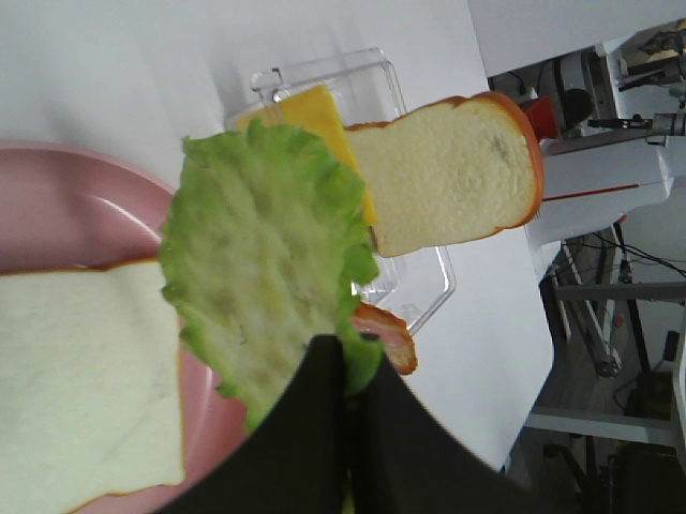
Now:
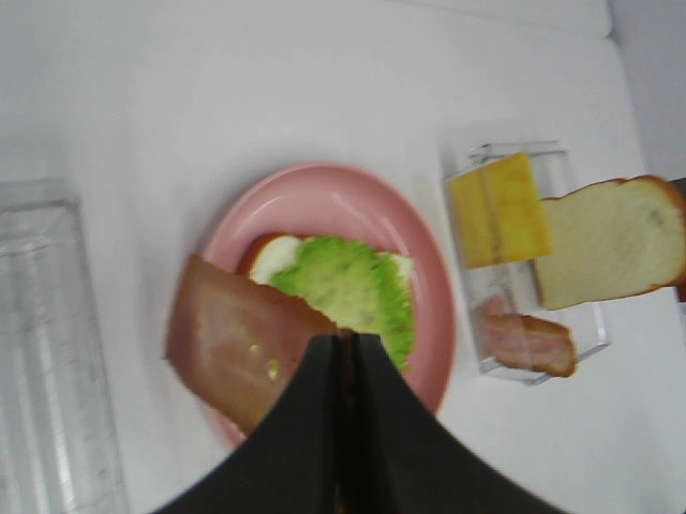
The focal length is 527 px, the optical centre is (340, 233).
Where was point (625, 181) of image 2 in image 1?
[462, 101]
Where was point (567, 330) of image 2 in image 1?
[402, 322]
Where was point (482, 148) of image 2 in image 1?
[272, 73]
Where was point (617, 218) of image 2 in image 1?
[455, 149]
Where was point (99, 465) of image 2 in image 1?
out of view
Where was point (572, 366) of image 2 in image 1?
[414, 363]
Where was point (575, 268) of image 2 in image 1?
[410, 211]
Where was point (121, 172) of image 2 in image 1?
out of view
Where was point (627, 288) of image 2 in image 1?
[469, 233]
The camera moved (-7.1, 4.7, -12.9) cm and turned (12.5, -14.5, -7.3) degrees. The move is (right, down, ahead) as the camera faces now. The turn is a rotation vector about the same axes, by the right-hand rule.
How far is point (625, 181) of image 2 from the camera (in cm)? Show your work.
Same point in image 1: (462, 101)
Lens distortion: small
With the camera's turn undone = (462, 101) rotated by (-12.5, 14.5, 7.3) degrees = (619, 238)
Parallax in y = 238 - 181 = 57 px
Pixels from centre = 238 - 233 = 5 px
Depth = (focal length · move down - pixels from centre · move ahead) / parallax = (527 · 4.7 - 5 · (-12.9)) / 57 = (2476.9 - (-64.5)) / 57 = 2541.4 / 57 = 44.6 cm
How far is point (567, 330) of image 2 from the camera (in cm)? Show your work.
Same point in image 1: (402, 322)
Lens distortion: small
With the camera's turn undone = (402, 322) rotated by (-12.5, 14.5, 7.3) degrees = (532, 475)
Parallax in y = 475 - 330 = 145 px
Pixels from centre = 475 - 233 = 242 px
Depth = (focal length · move down - pixels from centre · move ahead) / parallax = (527 · 4.7 - 242 · (-12.9)) / 145 = (2476.9 - (-3121.8)) / 145 = 5598.7 / 145 = 38.6 cm
